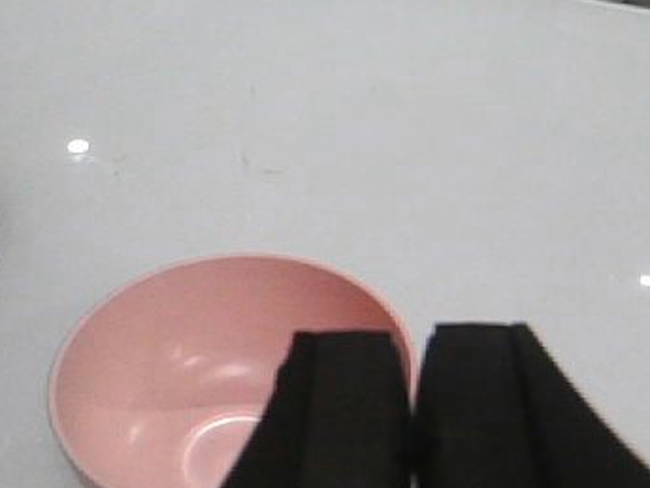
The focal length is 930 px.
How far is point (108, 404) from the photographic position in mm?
380

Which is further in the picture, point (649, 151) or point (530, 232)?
point (649, 151)

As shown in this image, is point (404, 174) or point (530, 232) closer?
point (530, 232)

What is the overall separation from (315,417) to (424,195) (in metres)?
0.47

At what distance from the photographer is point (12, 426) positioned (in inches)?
16.24

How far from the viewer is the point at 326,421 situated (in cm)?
9.3

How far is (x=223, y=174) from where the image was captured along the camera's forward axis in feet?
1.87

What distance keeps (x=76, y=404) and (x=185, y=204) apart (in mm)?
200

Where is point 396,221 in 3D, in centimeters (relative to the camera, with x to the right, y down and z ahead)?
(4.1, -1.3, 53.7)

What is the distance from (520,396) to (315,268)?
12.47 inches

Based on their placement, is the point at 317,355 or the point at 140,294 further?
the point at 140,294

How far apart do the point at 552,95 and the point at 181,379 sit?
1.283 feet

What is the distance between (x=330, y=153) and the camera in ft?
1.96

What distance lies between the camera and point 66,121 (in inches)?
24.30

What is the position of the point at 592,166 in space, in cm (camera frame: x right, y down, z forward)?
(17.4, -5.0, 59.3)

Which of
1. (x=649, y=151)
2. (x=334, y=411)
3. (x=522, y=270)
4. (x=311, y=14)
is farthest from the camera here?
(x=311, y=14)

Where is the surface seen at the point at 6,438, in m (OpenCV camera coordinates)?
(-0.131, 0.079, 0.408)

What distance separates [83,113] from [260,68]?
0.14m

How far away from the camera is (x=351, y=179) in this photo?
1.878 ft

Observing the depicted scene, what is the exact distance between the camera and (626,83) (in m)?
0.69

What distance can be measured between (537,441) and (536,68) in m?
0.65

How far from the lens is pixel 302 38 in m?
0.74

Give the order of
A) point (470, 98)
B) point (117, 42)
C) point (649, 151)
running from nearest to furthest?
point (649, 151), point (470, 98), point (117, 42)
